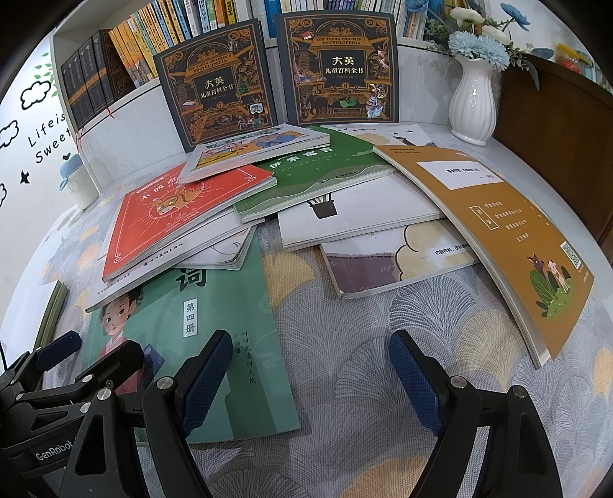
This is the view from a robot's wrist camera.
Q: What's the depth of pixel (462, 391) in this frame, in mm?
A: 61 millimeters
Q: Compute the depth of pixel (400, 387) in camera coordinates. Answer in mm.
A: 96 millimeters
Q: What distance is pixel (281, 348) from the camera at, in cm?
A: 11.7 centimeters
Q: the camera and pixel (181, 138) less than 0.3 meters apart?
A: no
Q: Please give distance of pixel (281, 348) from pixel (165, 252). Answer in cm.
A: 11.3 centimeters
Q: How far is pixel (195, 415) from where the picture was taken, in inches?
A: 2.6 inches
